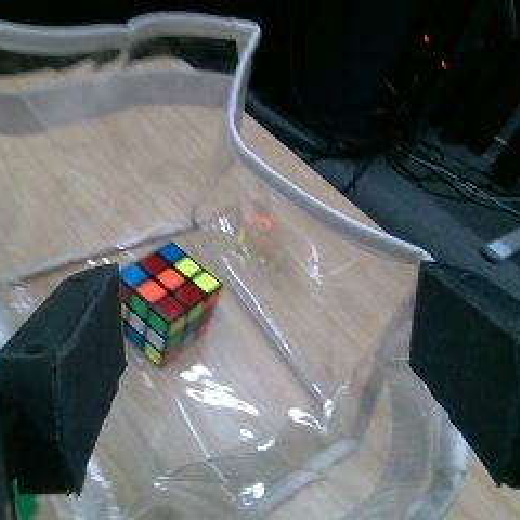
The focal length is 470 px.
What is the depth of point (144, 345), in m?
0.344
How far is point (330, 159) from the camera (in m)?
1.814
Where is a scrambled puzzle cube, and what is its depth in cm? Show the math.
Location: (170, 289)
Edges: (129, 267), (197, 334)
Size in the image = √((197 - 129)² + (334 - 267)²) = 95 px
Actual size ≈ 7.0 cm
Depth = focal length · actual size / size in the image = 470 · 7.0 / 95 = 34.6 cm
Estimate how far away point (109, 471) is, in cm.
29.1
